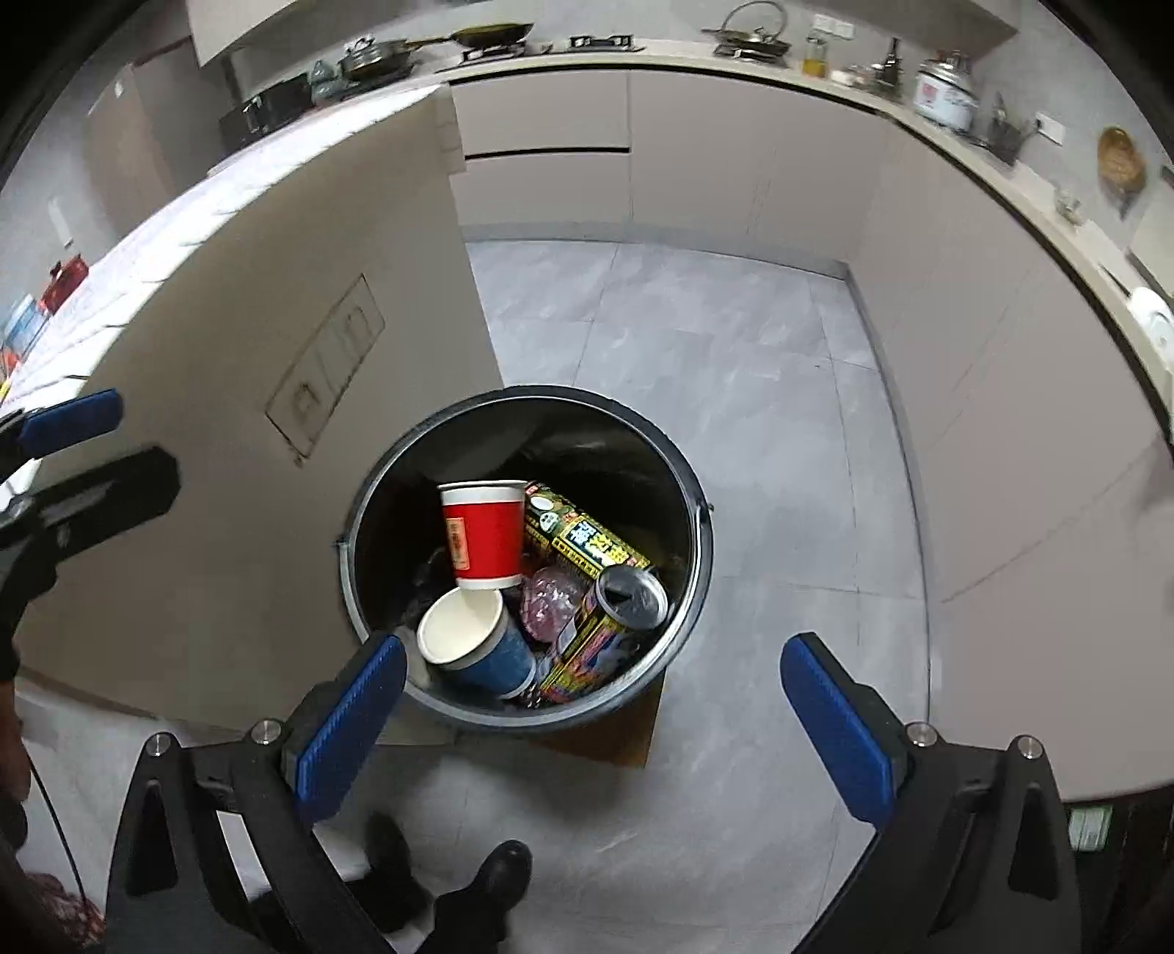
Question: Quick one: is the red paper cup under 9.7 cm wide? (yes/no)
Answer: Yes

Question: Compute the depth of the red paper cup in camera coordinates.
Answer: Roughly 32.9 cm

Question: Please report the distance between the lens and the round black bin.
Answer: Roughly 35.6 cm

